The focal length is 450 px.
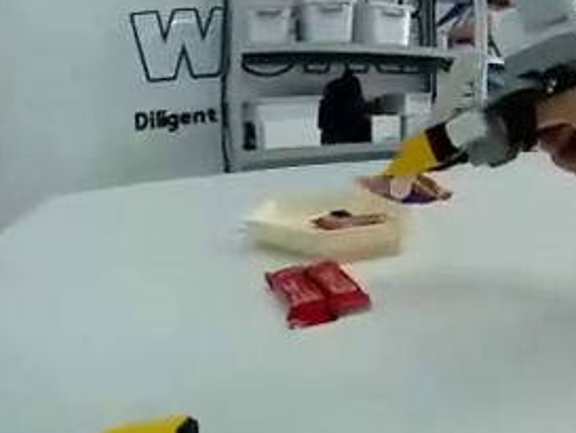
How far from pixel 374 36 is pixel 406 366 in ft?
6.64

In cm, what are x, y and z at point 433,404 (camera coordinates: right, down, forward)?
(8.0, 11.0, 23.2)

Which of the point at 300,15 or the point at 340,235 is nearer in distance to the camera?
the point at 340,235

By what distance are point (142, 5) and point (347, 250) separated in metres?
2.54

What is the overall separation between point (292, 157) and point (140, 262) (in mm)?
1820

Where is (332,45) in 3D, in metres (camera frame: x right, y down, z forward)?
(0.183, -0.831, 2.061)

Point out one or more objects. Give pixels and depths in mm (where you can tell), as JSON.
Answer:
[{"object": "white table", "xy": [425, 374], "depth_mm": 263}, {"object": "container", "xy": [325, 227]}]

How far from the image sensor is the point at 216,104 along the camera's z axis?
8.573 ft

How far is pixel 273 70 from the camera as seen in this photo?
248.9 cm

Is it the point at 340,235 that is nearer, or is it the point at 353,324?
the point at 353,324

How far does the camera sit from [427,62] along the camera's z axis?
2524 mm

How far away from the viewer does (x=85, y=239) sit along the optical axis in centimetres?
68.1

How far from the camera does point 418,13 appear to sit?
2606 mm

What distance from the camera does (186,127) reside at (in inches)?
102.53

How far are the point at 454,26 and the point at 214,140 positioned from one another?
1751mm

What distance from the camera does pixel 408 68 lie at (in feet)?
8.56

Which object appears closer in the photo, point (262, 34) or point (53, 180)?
point (262, 34)

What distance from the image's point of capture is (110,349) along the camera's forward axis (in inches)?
13.12
